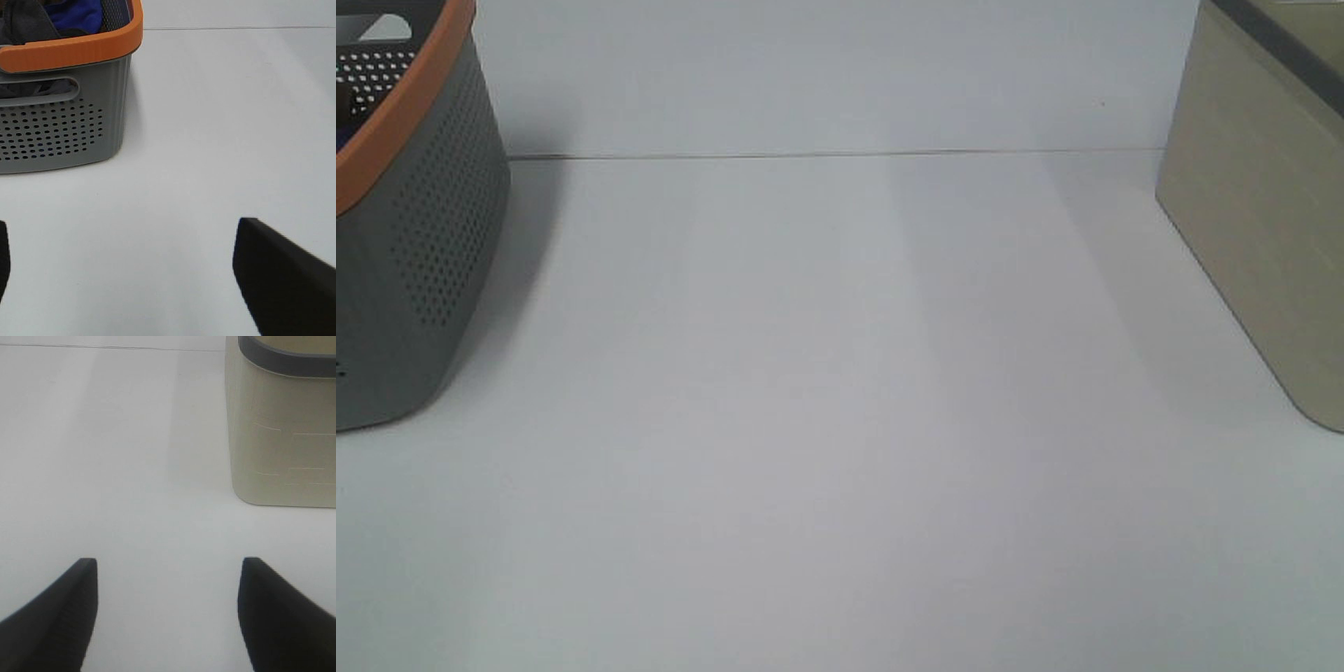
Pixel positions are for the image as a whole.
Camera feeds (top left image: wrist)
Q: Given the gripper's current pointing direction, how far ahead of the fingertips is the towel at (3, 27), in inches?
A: 15.7 in
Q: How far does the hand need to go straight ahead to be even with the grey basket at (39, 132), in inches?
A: 10.9 in
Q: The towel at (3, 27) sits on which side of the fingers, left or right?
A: left
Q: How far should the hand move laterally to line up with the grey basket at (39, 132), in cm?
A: 9.0 cm to the left
